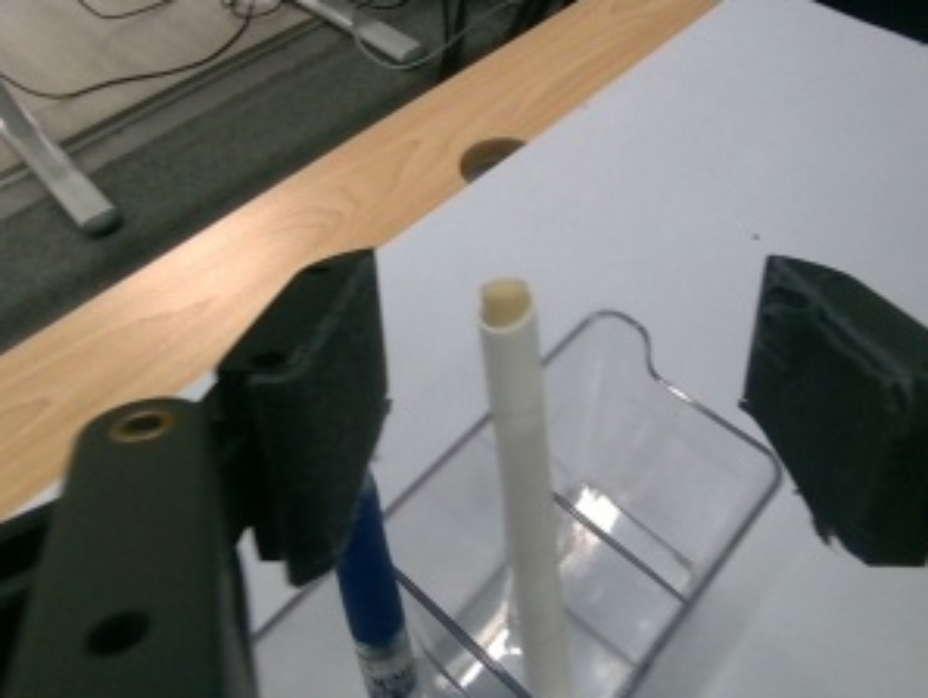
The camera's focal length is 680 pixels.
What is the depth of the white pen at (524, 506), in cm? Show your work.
Physical size ≈ 1.2 cm
Endpoints: (503, 509), (553, 504)
Size in pixels = √((553 - 503)² + (509 - 504)²) = 50 px
Depth = focal length × physical size / size in pixels = 680 × 1.2 / 50 = 16.3 cm
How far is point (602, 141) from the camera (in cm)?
37.8
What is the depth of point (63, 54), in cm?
156.4
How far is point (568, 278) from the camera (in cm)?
31.9
